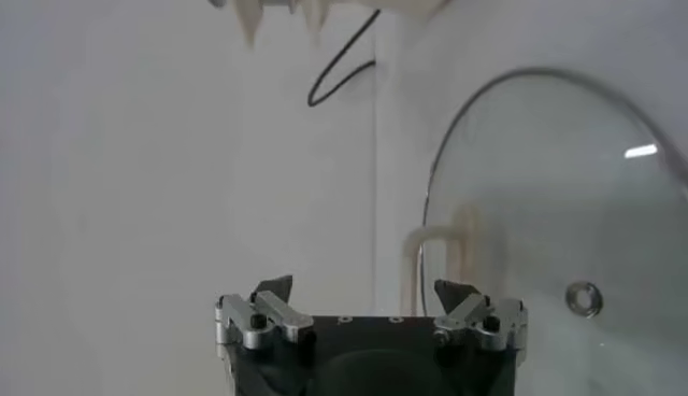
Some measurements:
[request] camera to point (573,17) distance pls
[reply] 18.3 centimetres.
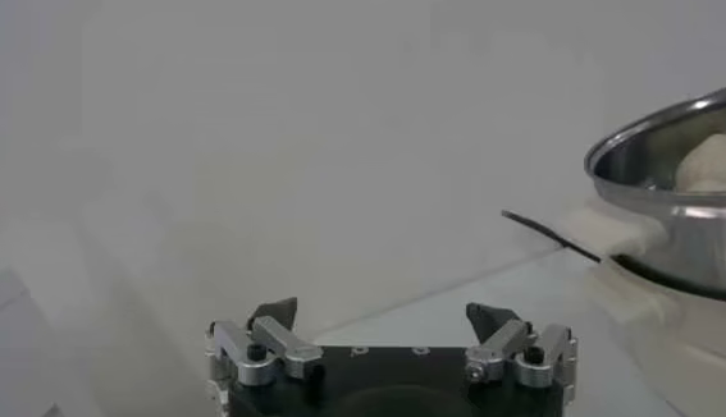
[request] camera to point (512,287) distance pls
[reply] 65.4 centimetres.
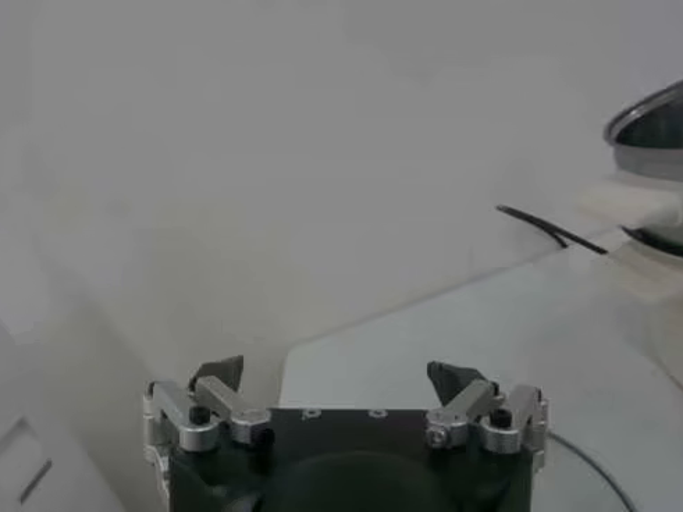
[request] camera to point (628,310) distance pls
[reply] 52.9 centimetres.
